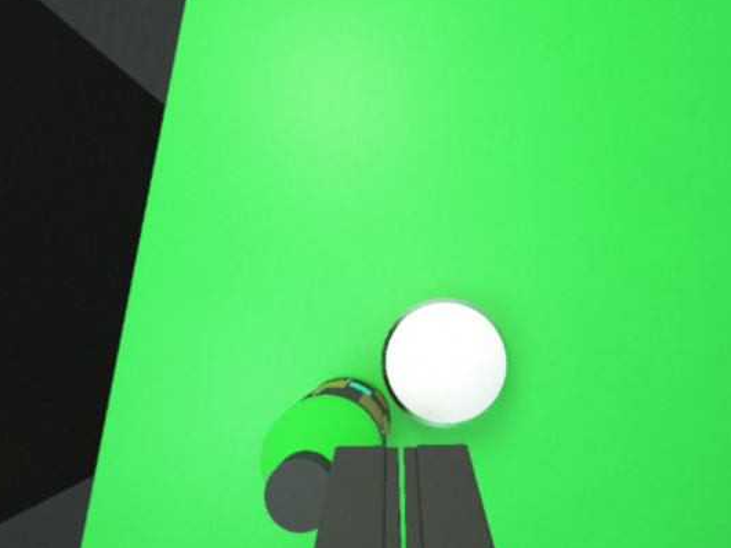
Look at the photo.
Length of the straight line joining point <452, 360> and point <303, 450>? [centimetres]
13.0 centimeters

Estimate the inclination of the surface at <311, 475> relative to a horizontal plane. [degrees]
0°

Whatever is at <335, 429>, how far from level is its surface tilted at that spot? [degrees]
59°

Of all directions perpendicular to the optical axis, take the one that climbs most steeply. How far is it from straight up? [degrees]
83°

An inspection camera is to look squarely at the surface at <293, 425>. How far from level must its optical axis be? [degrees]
31°

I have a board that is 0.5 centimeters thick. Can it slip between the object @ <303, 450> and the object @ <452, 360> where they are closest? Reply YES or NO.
YES

